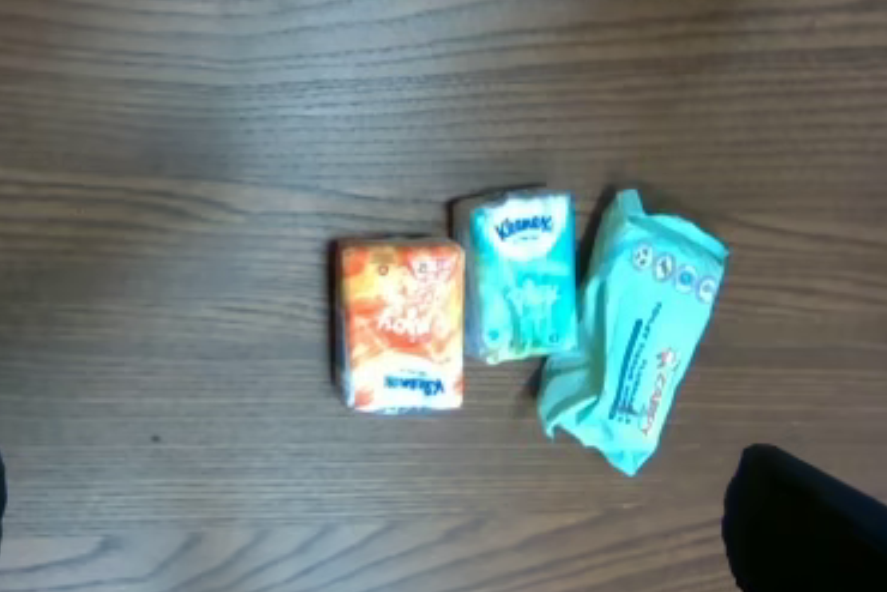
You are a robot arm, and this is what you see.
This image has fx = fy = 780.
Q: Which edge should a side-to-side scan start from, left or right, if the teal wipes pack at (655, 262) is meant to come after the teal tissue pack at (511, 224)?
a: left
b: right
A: a
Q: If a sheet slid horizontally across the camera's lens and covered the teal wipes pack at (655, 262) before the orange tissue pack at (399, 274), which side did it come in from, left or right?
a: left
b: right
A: b
